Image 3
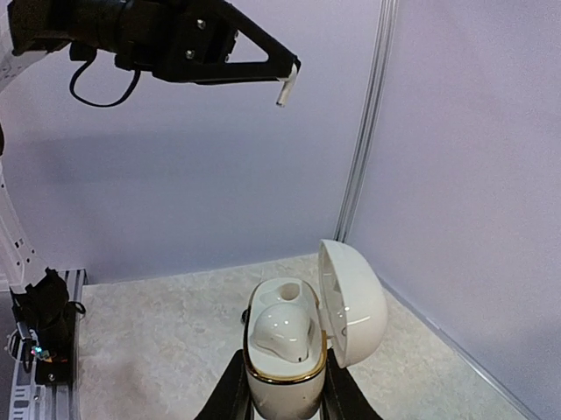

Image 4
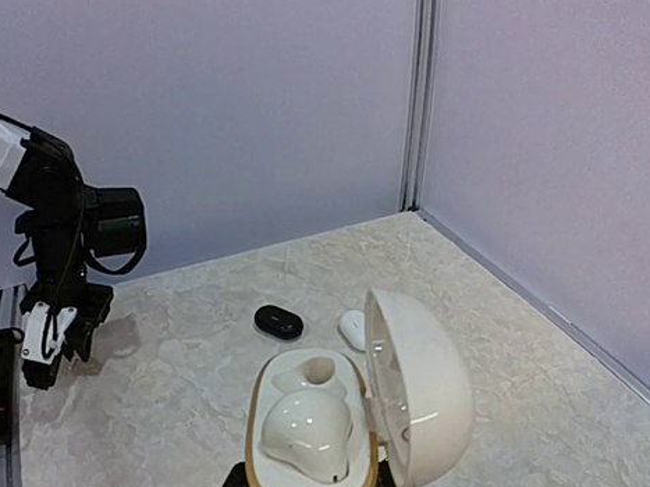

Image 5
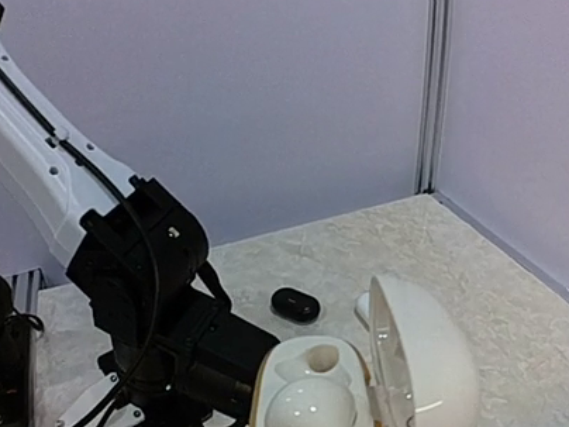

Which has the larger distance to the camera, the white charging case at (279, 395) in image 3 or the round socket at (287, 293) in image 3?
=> the round socket
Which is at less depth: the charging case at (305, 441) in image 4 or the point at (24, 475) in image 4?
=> the charging case at (305, 441) in image 4
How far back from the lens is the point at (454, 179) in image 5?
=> 85.3cm
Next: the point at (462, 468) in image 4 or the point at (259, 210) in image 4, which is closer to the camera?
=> the point at (462, 468) in image 4
